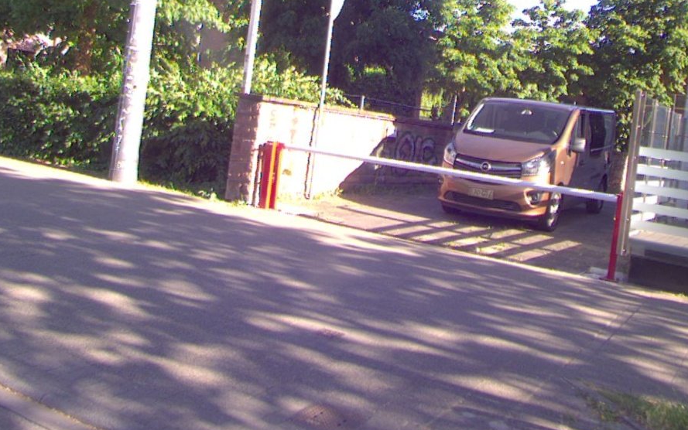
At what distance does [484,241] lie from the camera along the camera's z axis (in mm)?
10378

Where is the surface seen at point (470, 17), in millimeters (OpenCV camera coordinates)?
(5778, -8679, 33936)

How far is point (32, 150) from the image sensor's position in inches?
556

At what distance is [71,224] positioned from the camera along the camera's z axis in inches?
331

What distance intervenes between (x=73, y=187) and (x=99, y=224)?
9.28 feet

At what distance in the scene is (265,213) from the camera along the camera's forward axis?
10.7 m

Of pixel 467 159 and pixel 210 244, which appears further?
pixel 467 159

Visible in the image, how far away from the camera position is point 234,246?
819 cm

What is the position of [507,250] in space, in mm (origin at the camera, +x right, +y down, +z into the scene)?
(2160, 443, 10076)

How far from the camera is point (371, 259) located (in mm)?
8380

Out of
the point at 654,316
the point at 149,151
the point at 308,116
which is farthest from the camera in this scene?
the point at 149,151

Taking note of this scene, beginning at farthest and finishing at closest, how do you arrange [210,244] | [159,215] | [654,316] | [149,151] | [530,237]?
[149,151], [530,237], [159,215], [210,244], [654,316]

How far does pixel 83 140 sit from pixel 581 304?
9477 millimetres

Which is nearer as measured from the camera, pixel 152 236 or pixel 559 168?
pixel 152 236

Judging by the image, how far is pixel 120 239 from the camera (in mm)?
7953

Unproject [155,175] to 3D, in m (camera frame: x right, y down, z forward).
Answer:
(-3.14, -0.66, 12.99)

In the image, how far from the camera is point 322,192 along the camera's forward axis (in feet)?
40.8

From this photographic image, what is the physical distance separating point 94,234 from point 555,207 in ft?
22.5

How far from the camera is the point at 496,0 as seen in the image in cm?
3330

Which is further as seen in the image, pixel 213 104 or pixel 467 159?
pixel 213 104

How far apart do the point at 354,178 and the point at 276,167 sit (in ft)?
8.15

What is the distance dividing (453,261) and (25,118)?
29.9 feet

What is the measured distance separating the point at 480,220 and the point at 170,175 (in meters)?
5.22
